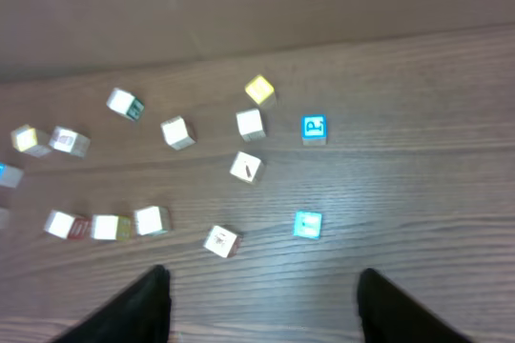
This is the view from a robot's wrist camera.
Suppose wrapping paper unrolled sideways across the frame reached the blue-faced cube at pixel (314, 122) first and the grape-picture cube at pixel (222, 242) second. Which edge, left or right, did it start at?
=> right
Which side of the bee-picture cube at pixel (125, 104), right or left from the camera's view, can a gripper come in from sideways with no risk of bumping the blue-faced cube at pixel (314, 122)?
=> left
Reading the image from left to right, which do you come to first, the grape-picture cube at pixel (222, 242) or the bee-picture cube at pixel (125, 104)?
=> the bee-picture cube
